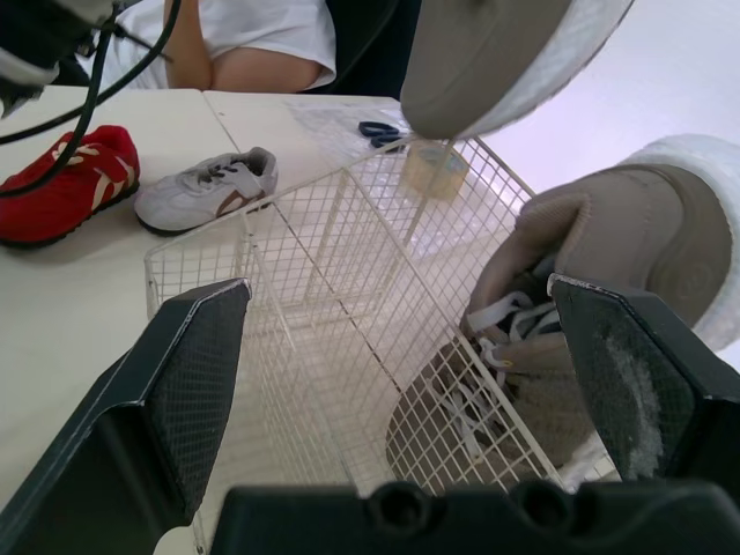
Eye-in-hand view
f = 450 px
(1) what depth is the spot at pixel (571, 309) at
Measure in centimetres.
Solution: About 9.4 cm.
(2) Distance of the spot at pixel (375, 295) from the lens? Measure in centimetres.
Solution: About 48.5 cm.
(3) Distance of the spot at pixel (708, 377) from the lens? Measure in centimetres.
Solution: About 6.0 cm.
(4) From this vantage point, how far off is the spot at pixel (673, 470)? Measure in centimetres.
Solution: About 6.3 cm.
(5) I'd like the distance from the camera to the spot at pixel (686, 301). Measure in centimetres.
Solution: About 16.1 cm.
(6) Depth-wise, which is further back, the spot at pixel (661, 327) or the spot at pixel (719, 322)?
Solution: The spot at pixel (719, 322).
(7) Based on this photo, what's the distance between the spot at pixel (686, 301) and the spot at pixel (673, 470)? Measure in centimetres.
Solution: About 12.3 cm.
